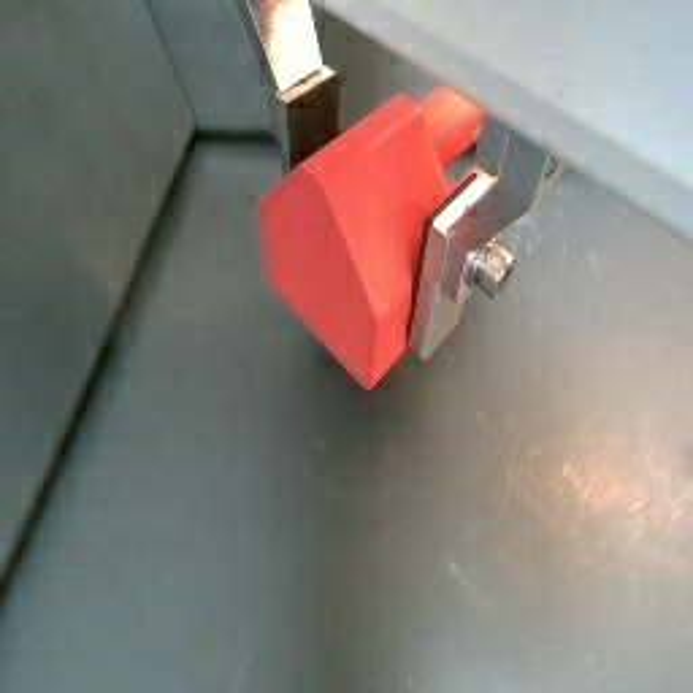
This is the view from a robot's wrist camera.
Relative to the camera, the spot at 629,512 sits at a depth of 136 millimetres.
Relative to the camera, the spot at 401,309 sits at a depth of 130 millimetres.
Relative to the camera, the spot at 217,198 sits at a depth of 221 millimetres.
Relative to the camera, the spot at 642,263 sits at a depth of 194 millimetres.
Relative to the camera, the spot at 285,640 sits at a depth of 119 millimetres.
